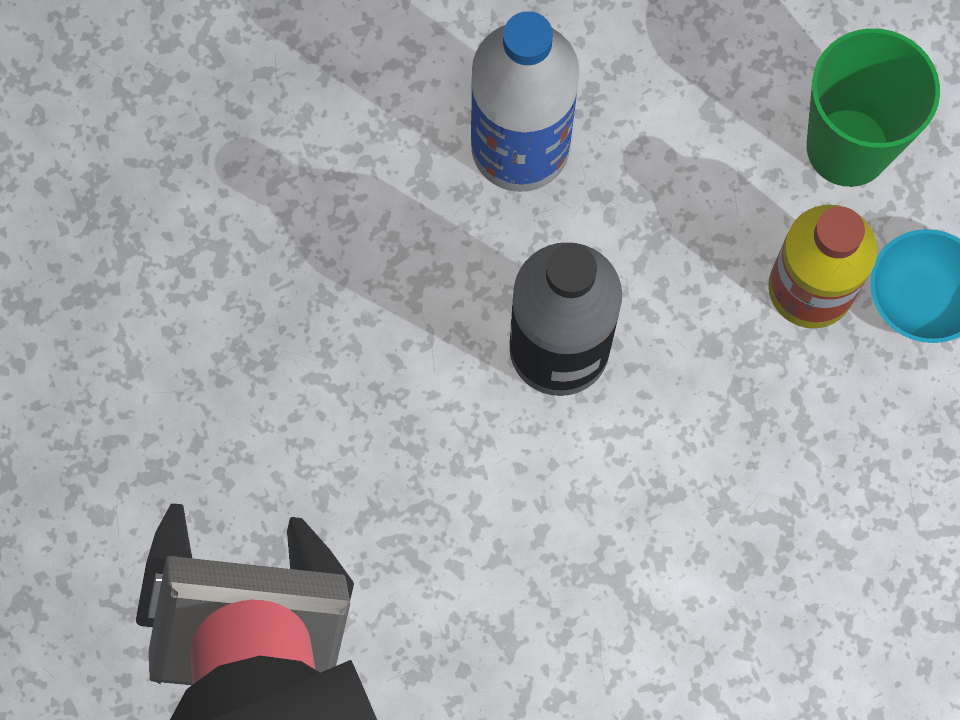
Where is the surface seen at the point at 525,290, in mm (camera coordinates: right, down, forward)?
(28, -43, 1364)

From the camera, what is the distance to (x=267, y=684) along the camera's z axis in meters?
0.948

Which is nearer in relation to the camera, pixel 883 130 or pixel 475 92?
pixel 475 92

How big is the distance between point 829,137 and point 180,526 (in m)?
0.549

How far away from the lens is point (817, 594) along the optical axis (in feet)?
4.756

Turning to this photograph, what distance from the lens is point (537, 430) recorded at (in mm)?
1477

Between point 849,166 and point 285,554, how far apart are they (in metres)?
0.450

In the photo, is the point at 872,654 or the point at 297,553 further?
the point at 872,654

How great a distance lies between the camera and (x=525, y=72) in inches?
53.88

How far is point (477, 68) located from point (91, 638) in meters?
0.442

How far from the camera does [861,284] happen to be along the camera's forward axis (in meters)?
1.429

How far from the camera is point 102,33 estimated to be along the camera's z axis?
155.0 cm

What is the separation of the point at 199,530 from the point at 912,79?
552mm

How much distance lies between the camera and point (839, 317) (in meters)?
1.490

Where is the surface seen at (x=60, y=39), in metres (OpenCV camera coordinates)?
(-0.291, -0.223, 1.549)

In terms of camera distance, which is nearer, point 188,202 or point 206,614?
point 206,614

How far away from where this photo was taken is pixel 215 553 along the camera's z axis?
145.4 centimetres
